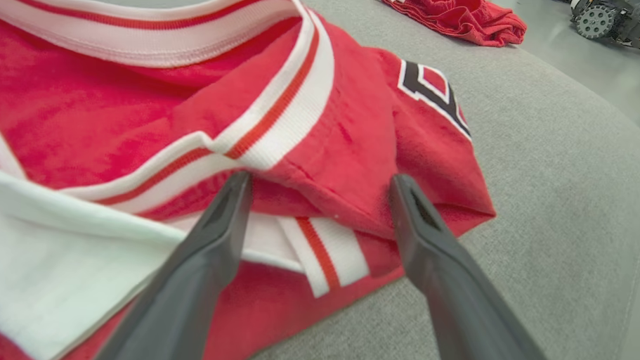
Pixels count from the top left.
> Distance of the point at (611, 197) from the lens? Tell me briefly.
Seen from the camera, the point at (611, 197) lies at a depth of 281 mm.
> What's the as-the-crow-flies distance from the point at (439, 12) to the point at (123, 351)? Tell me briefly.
The distance from the point at (439, 12) to the point at (123, 351) is 460 mm.
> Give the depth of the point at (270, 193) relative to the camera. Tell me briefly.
The distance between the lens and the point at (270, 193) is 108 mm.
